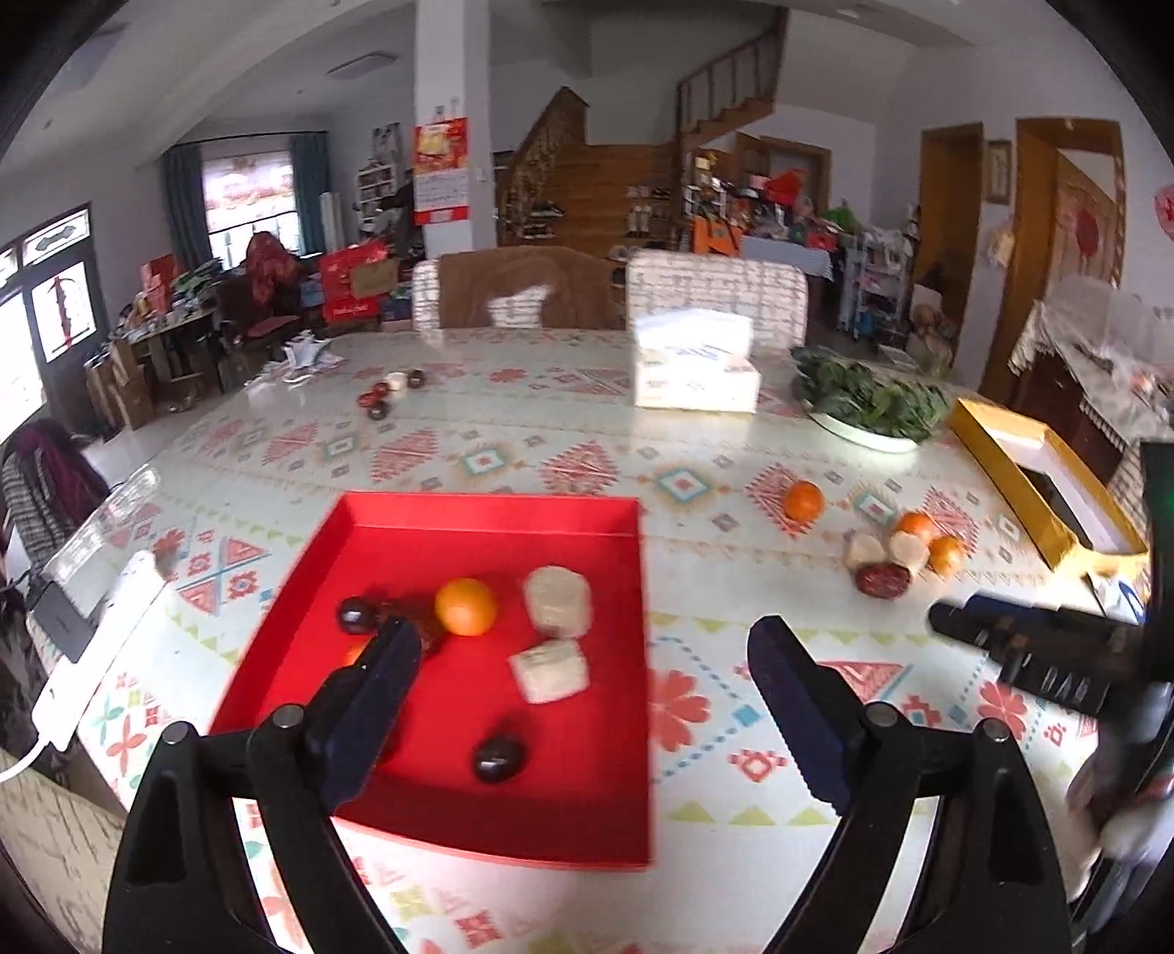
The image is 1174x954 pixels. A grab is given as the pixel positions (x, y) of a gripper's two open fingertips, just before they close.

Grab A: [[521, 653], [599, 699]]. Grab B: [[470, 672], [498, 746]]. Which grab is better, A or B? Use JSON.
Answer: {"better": "A", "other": "misses"}

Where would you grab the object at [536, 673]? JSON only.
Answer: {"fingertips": [[500, 655], [610, 707]]}

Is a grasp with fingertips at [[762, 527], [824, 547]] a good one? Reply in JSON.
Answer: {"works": false, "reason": "misses"}

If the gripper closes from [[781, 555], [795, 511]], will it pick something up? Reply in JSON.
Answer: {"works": false, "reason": "finger_hits_object"}

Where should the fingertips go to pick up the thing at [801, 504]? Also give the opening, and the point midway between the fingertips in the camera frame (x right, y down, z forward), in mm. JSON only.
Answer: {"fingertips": [[773, 513], [828, 511]], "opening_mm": 53, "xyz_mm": [176, 14, 338]}

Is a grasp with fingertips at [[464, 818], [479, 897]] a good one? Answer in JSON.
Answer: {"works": true}

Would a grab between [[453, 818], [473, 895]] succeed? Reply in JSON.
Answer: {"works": true}

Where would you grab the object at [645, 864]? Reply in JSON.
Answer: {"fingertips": [[495, 831], [508, 895]]}

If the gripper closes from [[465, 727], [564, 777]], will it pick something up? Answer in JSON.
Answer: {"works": true}

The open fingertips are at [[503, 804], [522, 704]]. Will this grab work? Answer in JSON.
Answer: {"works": false, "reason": "blocked"}

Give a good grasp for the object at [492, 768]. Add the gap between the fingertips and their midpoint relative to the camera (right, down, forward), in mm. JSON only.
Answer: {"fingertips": [[468, 746], [541, 787]], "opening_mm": 43, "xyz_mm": [-40, 133, 189]}

